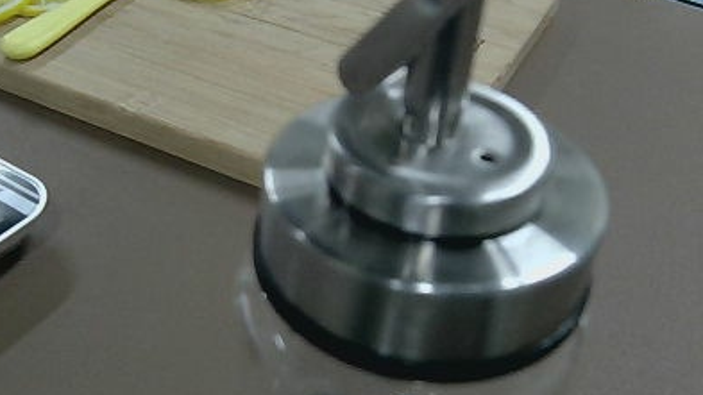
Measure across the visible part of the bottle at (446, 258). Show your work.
Real span ~ 4.8 cm
Endpoints: (259, 216), (588, 291)
Span in the image = sqrt((588 - 259)**2 + (291 - 216)**2) = 337 px
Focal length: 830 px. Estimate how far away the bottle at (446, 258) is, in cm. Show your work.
Depth = focal length * real span / span in the image = 830 * 4.8 / 337 = 11.8 cm
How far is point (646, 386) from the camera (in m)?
0.298
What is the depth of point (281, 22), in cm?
45.8
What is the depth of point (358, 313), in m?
0.111
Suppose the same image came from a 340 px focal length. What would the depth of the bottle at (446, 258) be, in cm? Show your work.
Depth = focal length * real span / span in the image = 340 * 4.8 / 337 = 4.8 cm
